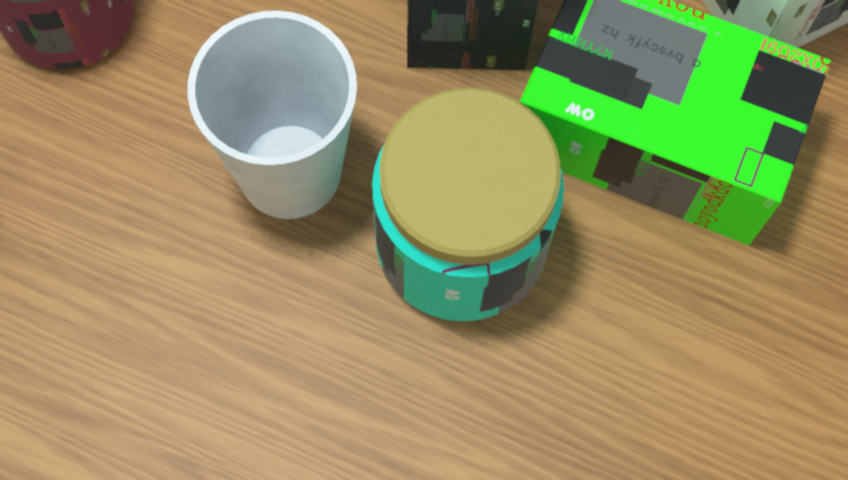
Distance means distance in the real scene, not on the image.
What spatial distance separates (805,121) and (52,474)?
380 mm

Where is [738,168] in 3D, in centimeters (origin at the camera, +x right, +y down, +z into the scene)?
(14.1, -3.2, 62.7)

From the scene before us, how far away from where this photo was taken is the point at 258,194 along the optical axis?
0.642 metres

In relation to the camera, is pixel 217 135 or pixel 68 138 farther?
pixel 68 138

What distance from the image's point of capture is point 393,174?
587 millimetres

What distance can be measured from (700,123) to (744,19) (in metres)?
0.084

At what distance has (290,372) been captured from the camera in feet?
2.156

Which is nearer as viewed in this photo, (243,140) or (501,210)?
(501,210)

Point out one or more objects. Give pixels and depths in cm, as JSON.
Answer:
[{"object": "cup", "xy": [276, 108], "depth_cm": 67.6}]

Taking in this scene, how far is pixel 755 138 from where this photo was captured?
2.073ft

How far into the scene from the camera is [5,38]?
2.273 feet

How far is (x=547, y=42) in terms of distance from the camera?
64.6 centimetres

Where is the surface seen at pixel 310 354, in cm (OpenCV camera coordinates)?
(-5.4, 5.4, 66.0)

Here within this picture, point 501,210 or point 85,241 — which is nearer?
point 501,210

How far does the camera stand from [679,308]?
67.0 centimetres

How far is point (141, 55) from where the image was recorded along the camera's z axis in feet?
2.326

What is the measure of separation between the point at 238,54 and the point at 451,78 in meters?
0.128

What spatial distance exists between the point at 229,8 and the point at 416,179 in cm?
18.9
